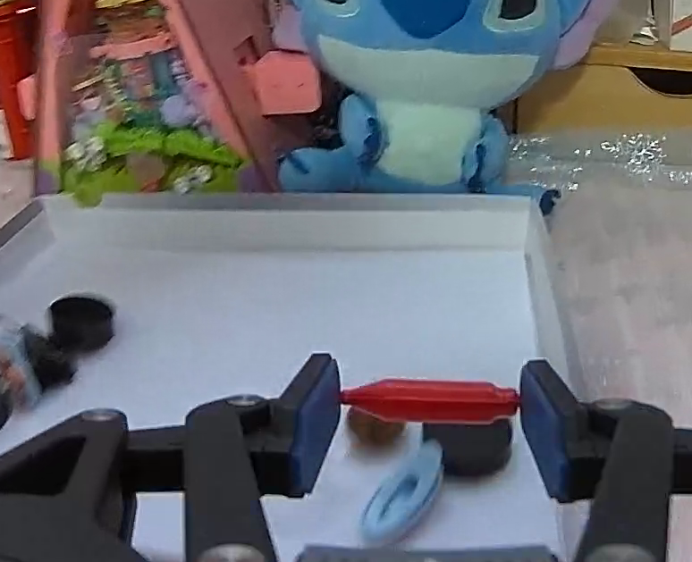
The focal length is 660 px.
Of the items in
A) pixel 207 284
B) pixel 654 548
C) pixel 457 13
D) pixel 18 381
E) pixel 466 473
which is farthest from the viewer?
pixel 207 284

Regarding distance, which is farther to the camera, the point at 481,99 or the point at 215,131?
the point at 215,131

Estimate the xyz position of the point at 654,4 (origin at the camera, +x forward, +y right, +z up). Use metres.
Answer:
(0.406, 0.216, 0.194)

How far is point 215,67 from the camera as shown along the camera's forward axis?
368 mm

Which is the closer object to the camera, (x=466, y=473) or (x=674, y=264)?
(x=466, y=473)

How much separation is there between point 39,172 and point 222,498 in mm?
418

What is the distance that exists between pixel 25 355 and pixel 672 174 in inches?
15.90

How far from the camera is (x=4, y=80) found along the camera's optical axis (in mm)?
489

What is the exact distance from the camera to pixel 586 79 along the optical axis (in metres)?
0.424

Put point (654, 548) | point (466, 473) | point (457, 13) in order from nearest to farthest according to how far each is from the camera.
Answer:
point (654, 548) < point (466, 473) < point (457, 13)

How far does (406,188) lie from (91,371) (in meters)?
0.196

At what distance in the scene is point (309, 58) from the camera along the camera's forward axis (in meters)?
0.397

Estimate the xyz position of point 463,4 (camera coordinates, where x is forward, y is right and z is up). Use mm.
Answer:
(316, 58, 141)

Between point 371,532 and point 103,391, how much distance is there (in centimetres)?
14.1

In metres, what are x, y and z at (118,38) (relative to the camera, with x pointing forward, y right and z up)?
(0.385, -0.148, 0.148)

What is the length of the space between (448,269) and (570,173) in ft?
0.449

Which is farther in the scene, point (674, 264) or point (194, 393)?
point (674, 264)

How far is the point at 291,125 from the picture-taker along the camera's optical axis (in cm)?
43.9

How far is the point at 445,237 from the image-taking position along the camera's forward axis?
1.180ft

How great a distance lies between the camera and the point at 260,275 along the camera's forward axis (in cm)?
35.4

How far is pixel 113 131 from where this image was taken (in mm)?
413

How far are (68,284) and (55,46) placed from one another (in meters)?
0.152

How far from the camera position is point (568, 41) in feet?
1.243
